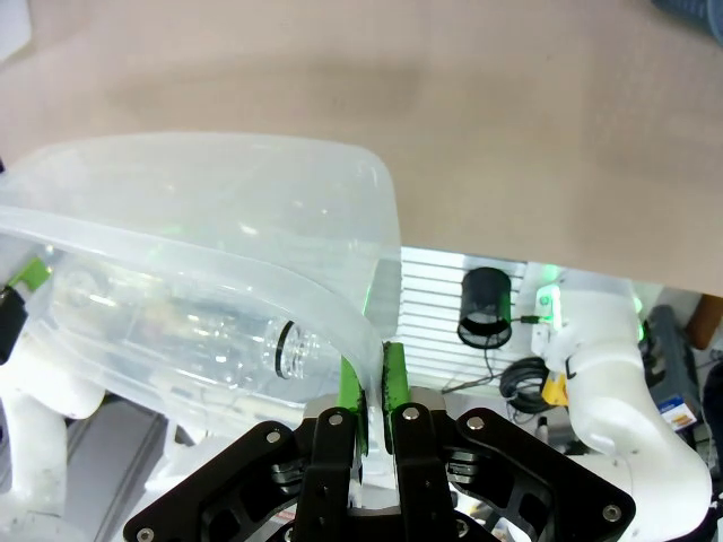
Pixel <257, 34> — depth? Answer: About 31 centimeters
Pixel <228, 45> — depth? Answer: About 33 centimeters
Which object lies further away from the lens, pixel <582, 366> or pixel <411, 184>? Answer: Pixel <582, 366>
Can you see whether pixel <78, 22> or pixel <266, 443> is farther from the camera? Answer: Pixel <78, 22>
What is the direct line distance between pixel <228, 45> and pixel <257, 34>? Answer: About 3 centimeters
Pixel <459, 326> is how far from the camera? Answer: About 59 centimeters
